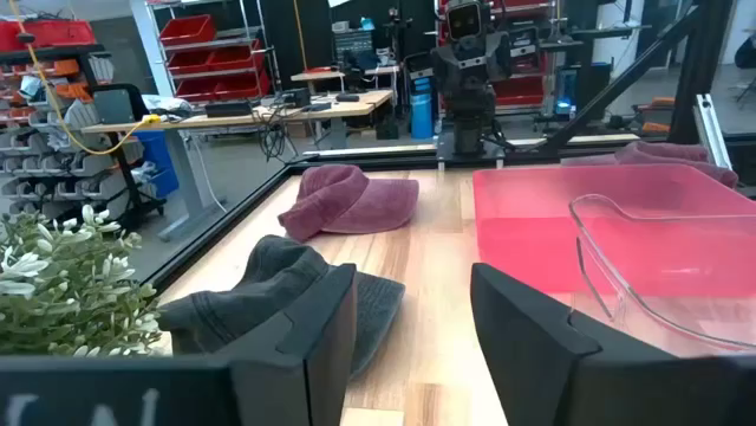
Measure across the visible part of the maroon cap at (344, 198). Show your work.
Actual size ~ 17.2 cm
Edges: (295, 205), (417, 190)
Apparent size = sqrt((417 - 295)**2 + (205 - 190)**2) = 123 px
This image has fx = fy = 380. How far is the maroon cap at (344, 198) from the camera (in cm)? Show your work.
Depth = focal length * actual size / apparent size = 380 * 17.2 / 123 = 53.1 cm
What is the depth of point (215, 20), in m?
3.52
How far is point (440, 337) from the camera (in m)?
0.33
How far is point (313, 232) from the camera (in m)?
0.52
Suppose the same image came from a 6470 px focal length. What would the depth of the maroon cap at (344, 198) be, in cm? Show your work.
Depth = focal length * actual size / apparent size = 6470 * 17.2 / 123 = 904.7 cm
